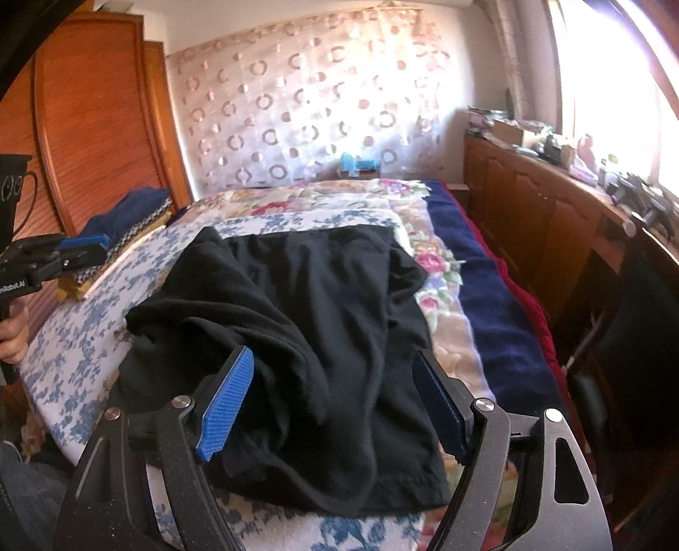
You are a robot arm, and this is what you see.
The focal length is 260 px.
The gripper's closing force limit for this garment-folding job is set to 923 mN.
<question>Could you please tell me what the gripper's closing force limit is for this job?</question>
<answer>The gripper's closing force limit is 923 mN.</answer>
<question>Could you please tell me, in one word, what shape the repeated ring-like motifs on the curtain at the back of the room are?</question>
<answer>Circular</answer>
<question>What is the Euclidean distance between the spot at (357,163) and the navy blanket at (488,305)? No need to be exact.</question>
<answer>165 centimeters</answer>
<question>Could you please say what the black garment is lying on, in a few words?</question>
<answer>A bed with patterned covers</answer>
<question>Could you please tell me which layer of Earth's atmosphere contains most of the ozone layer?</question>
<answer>The stratosphere</answer>
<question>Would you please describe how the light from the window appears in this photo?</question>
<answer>The window on the right is very bright and looks overexposed.</answer>
